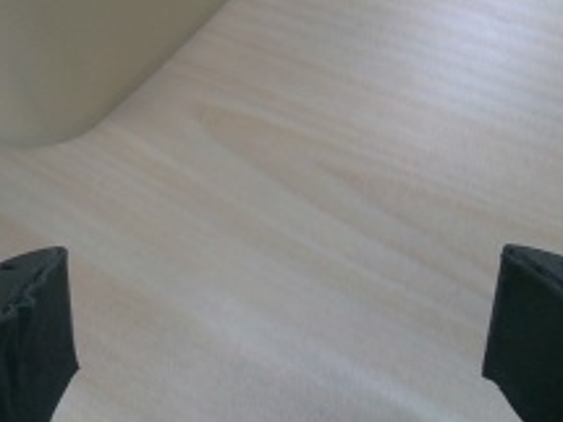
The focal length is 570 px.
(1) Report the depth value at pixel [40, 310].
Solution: Approximately 7.8 centimeters.
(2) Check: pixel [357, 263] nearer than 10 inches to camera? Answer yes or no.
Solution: yes
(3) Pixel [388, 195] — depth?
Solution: It's 17.3 centimeters away.
